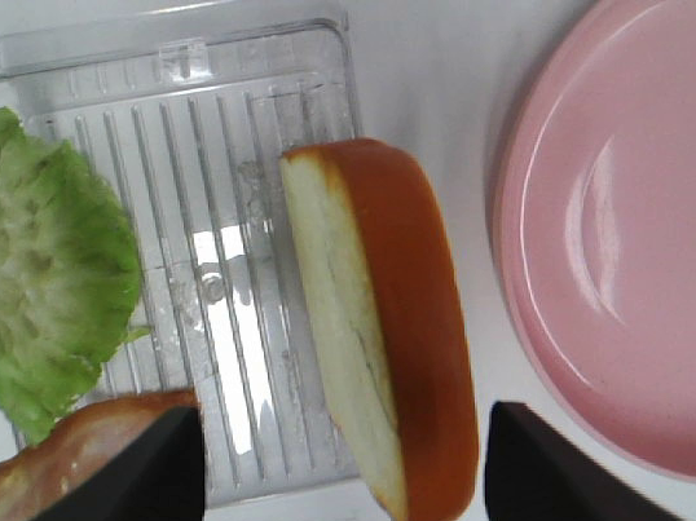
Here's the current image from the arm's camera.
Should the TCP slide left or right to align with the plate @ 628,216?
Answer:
Right
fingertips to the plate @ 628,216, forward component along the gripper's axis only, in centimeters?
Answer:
15.5 centimeters
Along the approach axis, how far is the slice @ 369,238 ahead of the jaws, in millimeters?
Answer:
24 millimeters
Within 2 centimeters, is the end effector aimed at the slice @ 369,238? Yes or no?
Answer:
No
